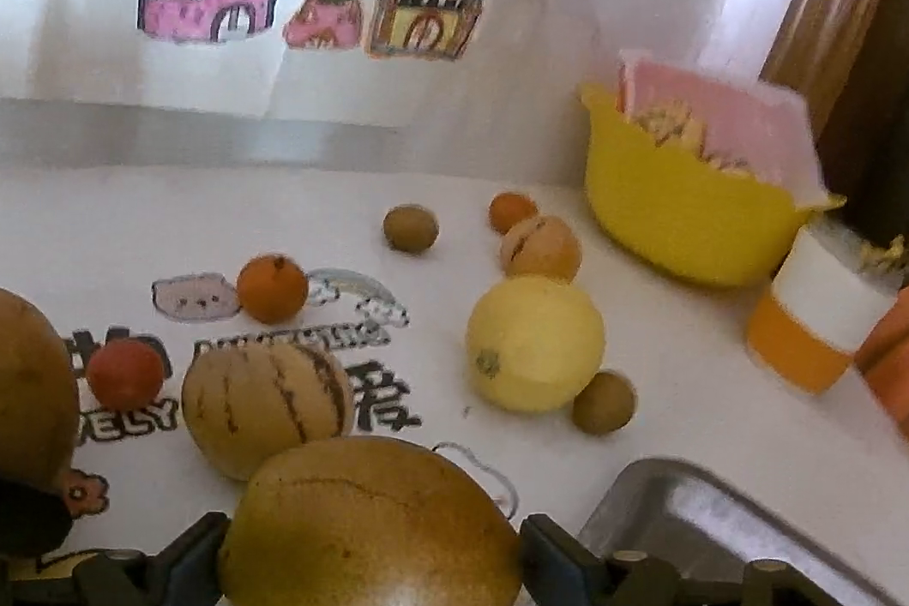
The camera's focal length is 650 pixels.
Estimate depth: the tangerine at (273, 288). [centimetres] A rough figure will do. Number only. 25
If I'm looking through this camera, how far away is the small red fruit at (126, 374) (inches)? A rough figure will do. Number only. 8
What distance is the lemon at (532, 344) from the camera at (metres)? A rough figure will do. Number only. 0.23
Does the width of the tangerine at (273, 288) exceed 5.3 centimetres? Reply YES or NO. NO
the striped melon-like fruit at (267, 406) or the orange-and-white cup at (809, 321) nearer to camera striped melon-like fruit
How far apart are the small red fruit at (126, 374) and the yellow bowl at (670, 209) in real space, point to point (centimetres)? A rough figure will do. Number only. 35
